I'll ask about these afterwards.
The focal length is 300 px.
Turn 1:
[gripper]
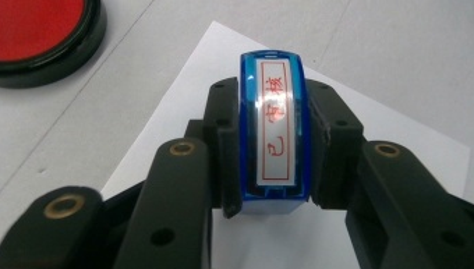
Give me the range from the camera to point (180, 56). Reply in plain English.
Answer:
I'd say 14.7 cm.
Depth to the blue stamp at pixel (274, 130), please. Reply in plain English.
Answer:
That's 9.7 cm.
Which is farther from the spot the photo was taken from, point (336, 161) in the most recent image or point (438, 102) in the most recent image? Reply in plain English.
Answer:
Point (438, 102) in the most recent image is further away.
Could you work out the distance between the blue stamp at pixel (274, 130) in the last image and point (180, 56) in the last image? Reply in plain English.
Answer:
It's about 7.3 cm.
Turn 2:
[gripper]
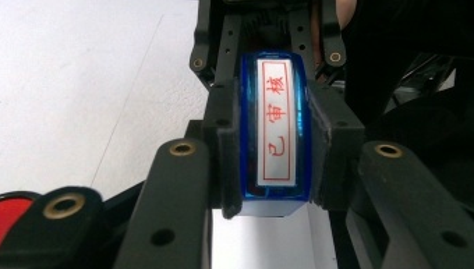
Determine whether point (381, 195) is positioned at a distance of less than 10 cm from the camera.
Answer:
Yes.
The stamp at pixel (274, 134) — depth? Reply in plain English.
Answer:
Roughly 10.6 cm from the viewpoint.
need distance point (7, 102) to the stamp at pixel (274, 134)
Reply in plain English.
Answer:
I'd say 31.7 cm.
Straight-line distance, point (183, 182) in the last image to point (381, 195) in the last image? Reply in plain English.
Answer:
~4.5 cm
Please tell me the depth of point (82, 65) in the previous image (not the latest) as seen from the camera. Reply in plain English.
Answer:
Estimated at 13.9 cm.
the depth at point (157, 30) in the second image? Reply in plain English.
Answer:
It's 41.9 cm away.
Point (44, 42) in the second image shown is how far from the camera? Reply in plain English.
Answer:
It's 37.7 cm away.
